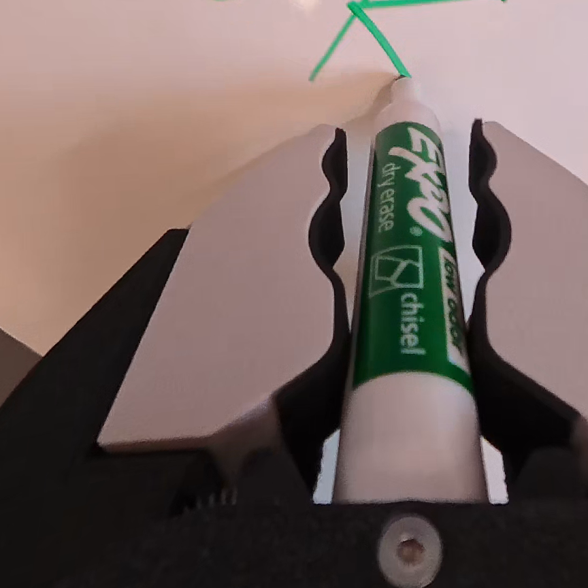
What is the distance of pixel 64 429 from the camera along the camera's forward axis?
76mm

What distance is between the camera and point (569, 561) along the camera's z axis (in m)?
0.051

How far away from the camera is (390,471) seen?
6.7cm

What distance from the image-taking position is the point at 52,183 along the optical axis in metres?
0.191

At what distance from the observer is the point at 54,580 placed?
6.4cm

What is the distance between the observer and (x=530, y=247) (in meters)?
0.084

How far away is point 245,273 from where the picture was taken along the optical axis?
8.9 cm

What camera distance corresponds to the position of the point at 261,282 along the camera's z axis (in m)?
0.087
